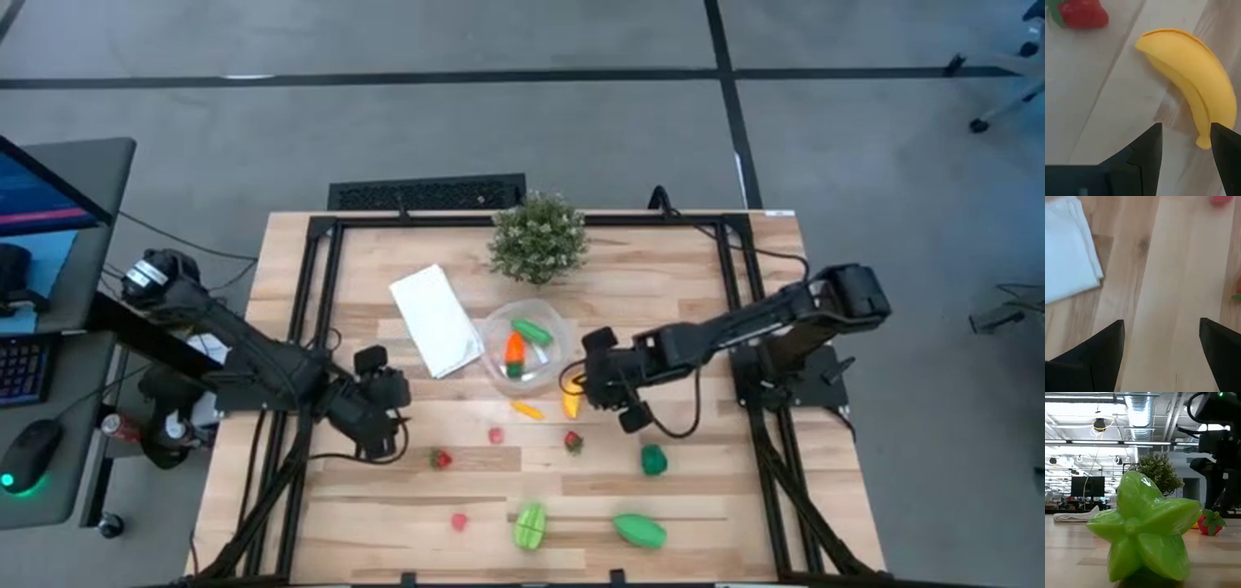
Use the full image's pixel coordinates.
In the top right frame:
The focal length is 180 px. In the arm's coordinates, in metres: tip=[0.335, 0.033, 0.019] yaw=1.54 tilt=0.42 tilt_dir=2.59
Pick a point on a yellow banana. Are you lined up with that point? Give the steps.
Yellow banana: pixel (1194, 76)
Where the gripper would land: (1174, 123)
Offset right in the image ≈ 0.006 m
Offset up in the image ≈ 0.033 m
Image right, in the arm's axes = (cos(yaw), sin(yaw)) = (cos(1.54), sin(1.54)) = (0.031, 1.000)
Image up, in the arm's axes = (-sin(yaw), cos(yaw)) = (-1.000, 0.031)
Move = offset right × image right + offset up × image up = 0.006 × (0.031, 1.000) + 0.033 × (-1.000, 0.031) = (-0.033, 0.007) m
Target = tip + move = (0.335, 0.033) + (-0.033, 0.007) = (0.302, 0.040) m
Distance to move = √((-0.033)² + 0.007²) = 0.034 m
Lined up (within 0.02 m)? 0.034 ≥ 0.02, so no
